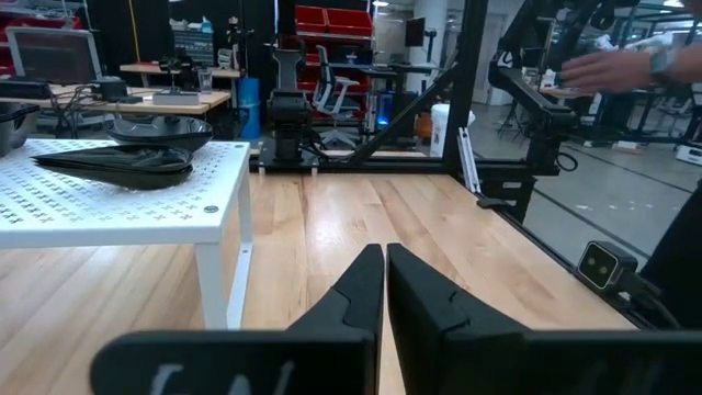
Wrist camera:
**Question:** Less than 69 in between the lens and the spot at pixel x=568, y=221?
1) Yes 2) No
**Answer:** 2) No

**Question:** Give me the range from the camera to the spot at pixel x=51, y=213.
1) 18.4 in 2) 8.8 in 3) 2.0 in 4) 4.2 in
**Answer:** 2) 8.8 in

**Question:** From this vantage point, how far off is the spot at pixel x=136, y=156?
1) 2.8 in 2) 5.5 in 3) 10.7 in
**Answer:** 3) 10.7 in

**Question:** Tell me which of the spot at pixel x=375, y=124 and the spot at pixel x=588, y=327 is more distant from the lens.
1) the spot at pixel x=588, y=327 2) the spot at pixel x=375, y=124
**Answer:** 2) the spot at pixel x=375, y=124

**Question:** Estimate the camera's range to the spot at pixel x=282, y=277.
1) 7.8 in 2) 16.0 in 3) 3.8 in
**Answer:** 2) 16.0 in

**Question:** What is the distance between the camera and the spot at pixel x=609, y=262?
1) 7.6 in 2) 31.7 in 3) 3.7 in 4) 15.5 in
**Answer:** 4) 15.5 in

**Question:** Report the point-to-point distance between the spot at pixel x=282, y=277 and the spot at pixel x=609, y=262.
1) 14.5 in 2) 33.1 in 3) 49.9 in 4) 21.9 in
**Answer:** 1) 14.5 in

